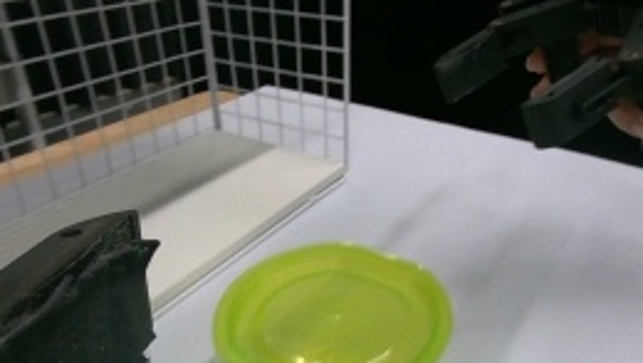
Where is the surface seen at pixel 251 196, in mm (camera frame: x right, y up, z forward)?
(-56, -12, 436)

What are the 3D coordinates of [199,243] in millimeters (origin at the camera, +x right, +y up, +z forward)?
(-84, -43, 377)

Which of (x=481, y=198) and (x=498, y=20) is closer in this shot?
(x=498, y=20)

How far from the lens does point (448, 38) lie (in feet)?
2.663

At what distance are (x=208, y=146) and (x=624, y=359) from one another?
388 mm

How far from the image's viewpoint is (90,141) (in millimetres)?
571

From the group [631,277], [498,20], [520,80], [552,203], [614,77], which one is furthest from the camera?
[520,80]

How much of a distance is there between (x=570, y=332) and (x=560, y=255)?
0.276 ft

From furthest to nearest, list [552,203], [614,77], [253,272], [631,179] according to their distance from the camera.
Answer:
1. [631,179]
2. [552,203]
3. [253,272]
4. [614,77]

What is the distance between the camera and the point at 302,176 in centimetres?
46.5

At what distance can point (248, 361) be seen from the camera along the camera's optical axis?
0.215m

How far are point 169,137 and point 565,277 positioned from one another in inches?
16.37

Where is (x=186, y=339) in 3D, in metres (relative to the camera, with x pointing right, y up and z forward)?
(-0.078, -0.092, 0.313)

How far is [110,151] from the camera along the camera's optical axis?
0.549 m

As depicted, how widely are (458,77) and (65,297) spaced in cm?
25.5

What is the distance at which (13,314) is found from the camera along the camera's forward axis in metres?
0.062

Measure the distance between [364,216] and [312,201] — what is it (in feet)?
0.153

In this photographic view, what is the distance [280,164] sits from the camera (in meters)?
0.488

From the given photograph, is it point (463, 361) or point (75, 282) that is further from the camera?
point (463, 361)

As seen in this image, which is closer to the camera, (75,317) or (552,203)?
(75,317)

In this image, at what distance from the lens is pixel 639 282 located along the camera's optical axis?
35.0 cm

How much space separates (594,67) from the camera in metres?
0.216

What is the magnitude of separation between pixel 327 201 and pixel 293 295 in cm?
20.4
